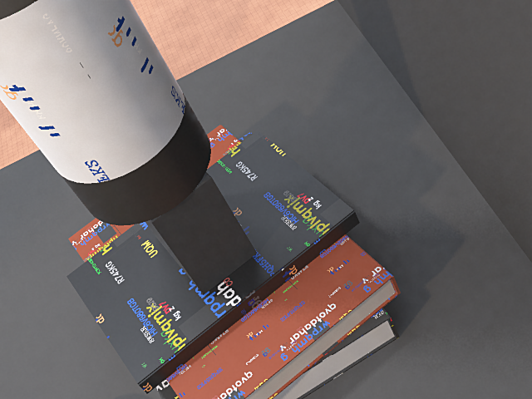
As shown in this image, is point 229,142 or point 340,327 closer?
point 340,327

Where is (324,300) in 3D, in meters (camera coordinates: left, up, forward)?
(-0.037, -0.064, 0.538)

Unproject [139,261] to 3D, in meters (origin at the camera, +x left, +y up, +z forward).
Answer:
(0.090, -0.044, 0.599)

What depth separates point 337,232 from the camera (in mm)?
561

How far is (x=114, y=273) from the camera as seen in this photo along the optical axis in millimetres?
599

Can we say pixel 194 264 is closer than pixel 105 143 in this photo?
No

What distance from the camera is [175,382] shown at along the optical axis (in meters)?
0.54

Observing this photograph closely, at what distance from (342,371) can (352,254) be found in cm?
7.7

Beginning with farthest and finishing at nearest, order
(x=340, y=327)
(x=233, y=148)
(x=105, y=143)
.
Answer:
(x=233, y=148), (x=340, y=327), (x=105, y=143)

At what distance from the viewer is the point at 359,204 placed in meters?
0.64

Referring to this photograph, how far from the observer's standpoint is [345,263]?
551mm

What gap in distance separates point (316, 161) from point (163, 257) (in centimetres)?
16.1

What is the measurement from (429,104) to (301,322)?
0.20 metres

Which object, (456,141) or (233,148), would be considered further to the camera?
(233,148)

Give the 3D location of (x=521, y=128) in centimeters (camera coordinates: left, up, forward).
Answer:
(-13.1, 3.6, 43.3)

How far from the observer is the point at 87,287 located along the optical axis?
0.60 meters

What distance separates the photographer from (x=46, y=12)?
0.40 metres

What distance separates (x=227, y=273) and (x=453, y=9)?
22.4cm

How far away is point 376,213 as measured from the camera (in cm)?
62.8

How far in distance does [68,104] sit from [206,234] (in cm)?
13.6

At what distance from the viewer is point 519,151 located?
0.46m

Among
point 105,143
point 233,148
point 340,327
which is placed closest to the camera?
point 105,143

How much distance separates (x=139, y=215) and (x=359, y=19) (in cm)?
33.7
